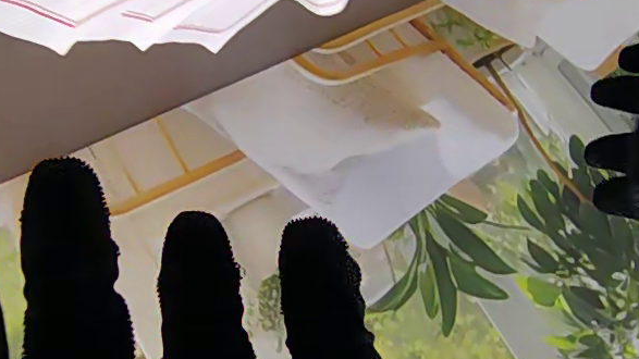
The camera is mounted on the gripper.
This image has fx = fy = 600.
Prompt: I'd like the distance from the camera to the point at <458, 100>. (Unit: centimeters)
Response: 75.0 centimetres.

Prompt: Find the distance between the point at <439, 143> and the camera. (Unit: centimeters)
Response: 70.0 centimetres.

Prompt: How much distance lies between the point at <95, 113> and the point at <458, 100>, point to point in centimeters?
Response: 46.1 centimetres.

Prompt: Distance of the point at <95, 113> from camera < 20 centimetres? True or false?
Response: False.

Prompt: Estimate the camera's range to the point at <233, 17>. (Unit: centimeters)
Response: 36.6 centimetres.

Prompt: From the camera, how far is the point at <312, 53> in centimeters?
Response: 67.9 centimetres.

